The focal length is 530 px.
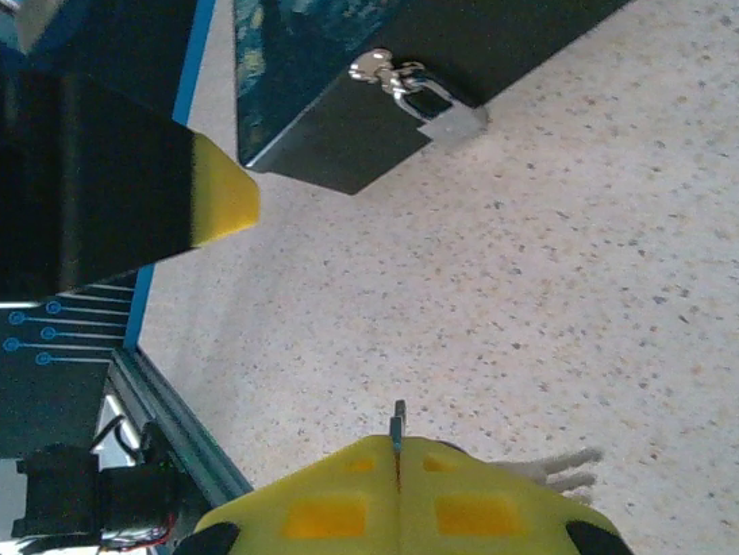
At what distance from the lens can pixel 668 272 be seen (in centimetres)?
20.6

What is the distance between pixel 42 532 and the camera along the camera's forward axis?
1.426ft

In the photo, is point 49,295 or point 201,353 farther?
point 201,353

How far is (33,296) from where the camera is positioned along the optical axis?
0.145 meters

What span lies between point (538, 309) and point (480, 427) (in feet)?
0.222

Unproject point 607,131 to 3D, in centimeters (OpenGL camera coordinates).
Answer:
(10.8, 6.6, -23.4)

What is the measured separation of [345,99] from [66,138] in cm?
15.5

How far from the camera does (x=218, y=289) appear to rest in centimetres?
53.8

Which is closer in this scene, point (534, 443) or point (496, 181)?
point (534, 443)

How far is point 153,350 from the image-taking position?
66.5 cm

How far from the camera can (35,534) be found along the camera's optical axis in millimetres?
430

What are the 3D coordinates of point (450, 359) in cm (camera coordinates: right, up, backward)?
(4.5, -4.5, -28.8)

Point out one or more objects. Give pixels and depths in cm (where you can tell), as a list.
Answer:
- speckled beige table [659, 277]: 20.8 cm
- thin grey metal key [396, 423]
- tiny silver metal padlock [435, 112]: 27.8 cm

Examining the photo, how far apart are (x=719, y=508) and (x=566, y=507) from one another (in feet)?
0.533

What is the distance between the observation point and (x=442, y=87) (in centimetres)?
26.2

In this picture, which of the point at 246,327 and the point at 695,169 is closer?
the point at 695,169

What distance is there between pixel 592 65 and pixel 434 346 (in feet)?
0.543

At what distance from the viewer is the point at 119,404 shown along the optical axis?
2.408 feet
